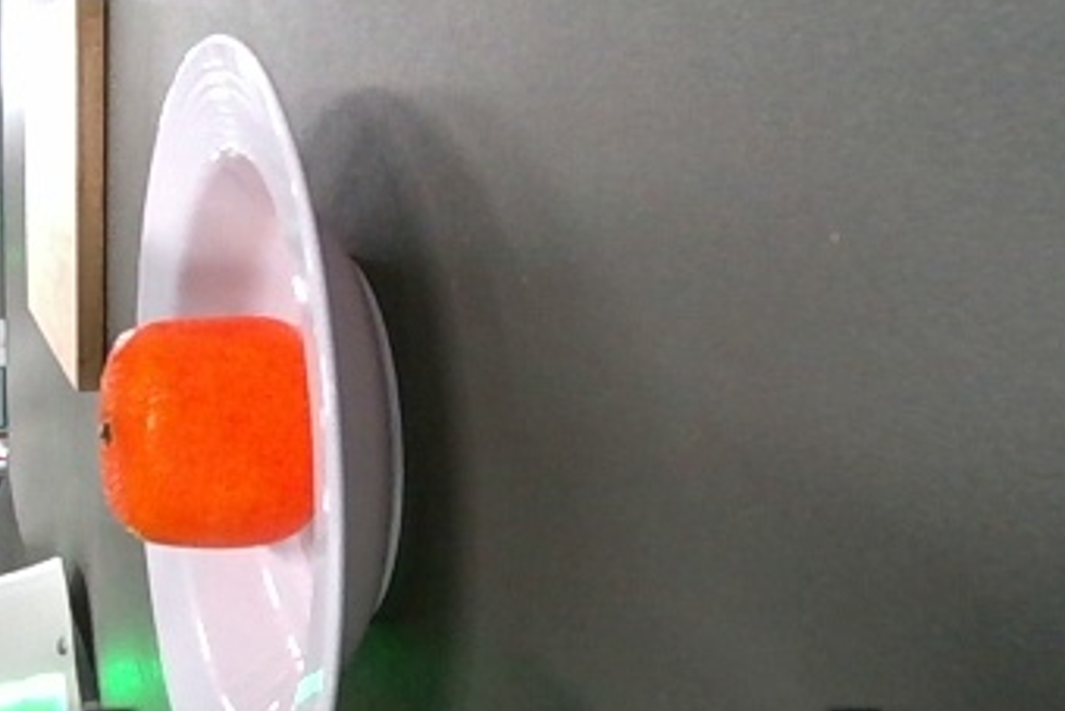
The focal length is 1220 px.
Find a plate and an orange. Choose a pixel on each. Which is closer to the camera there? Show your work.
Plate: at (258, 621), depth ~ 36.3 cm
Orange: at (202, 393), depth ~ 31.4 cm
Depths: 31.4 < 36.3
Answer: orange
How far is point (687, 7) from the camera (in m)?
0.19
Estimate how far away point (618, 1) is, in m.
0.21
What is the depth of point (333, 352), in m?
0.23
